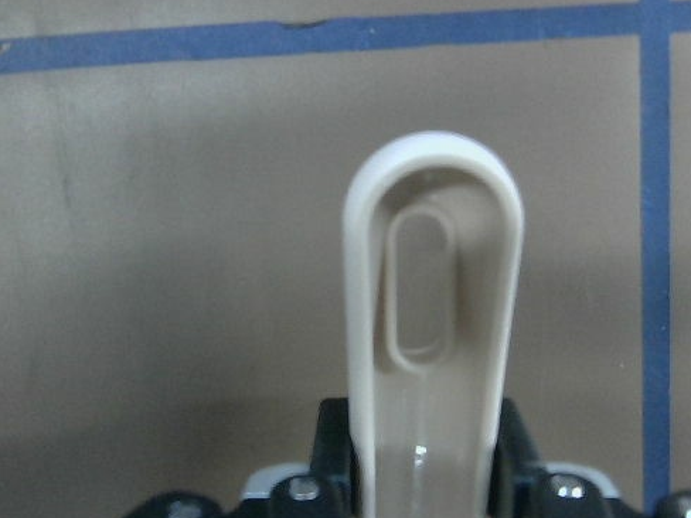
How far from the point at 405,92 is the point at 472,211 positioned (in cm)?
8.6

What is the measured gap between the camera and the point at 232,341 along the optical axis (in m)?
0.21

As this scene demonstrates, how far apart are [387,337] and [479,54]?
0.11 m

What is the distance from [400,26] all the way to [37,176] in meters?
0.12

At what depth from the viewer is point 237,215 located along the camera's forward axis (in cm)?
20.8

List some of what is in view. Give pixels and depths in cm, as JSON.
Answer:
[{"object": "beige dustpan handle", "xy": [432, 357], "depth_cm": 14.4}, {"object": "brown counter", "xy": [149, 259], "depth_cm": 20.8}]

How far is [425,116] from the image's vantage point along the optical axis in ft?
0.68

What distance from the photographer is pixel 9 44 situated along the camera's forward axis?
202mm

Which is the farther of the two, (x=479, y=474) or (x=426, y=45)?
(x=426, y=45)

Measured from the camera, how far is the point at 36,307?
0.686ft

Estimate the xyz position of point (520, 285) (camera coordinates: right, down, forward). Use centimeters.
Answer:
(5.7, 0.9, 21.1)

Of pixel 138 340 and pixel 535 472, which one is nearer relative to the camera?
pixel 535 472

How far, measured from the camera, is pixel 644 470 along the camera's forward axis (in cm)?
21.8

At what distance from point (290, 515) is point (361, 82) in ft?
0.47

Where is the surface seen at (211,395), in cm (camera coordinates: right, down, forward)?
(-4.3, 4.4, 21.3)

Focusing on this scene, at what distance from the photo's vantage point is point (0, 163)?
0.20 meters

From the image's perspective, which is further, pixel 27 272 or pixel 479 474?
pixel 27 272

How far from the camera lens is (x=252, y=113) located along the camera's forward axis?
20.5cm
